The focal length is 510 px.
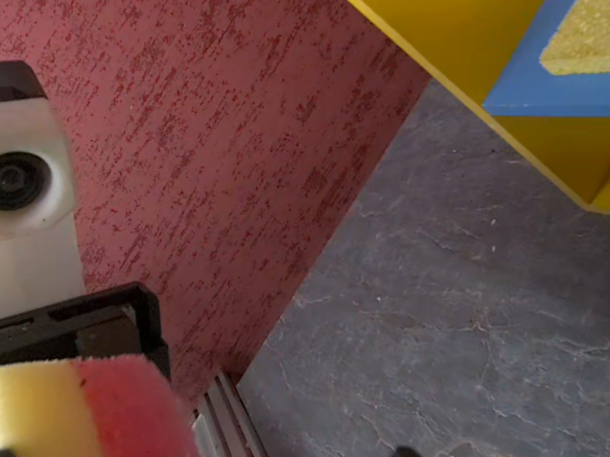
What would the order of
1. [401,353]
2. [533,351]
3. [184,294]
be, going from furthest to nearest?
[184,294]
[401,353]
[533,351]

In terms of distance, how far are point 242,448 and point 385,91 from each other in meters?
0.520

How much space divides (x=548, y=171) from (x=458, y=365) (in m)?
0.171

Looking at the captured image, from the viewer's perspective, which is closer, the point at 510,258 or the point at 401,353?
the point at 510,258

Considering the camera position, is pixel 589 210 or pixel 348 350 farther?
pixel 348 350

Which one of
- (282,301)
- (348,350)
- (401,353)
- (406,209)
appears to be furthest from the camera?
(282,301)

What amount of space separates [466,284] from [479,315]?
37 millimetres

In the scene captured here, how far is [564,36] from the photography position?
1.129 ft

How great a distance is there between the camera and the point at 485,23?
15.27 inches

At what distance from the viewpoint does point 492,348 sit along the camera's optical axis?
1.560 feet

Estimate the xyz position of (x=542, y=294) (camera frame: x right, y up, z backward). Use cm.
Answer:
(18.4, -4.7, -46.6)

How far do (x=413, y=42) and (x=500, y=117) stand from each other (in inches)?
3.59

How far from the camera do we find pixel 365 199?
72.9 centimetres

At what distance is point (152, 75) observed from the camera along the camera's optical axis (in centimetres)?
65.8

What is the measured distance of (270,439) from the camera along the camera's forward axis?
0.629 metres

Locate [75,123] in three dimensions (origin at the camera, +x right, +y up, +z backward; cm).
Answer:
(-31.1, 13.2, -63.1)

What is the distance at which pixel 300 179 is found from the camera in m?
0.781

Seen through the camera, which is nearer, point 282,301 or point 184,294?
point 184,294

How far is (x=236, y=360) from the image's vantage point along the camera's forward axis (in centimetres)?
80.7

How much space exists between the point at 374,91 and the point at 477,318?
0.404 meters

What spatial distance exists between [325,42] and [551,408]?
0.520m

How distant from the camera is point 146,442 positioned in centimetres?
9.5

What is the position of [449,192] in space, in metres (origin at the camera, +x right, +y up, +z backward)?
(0.152, 0.040, -0.610)
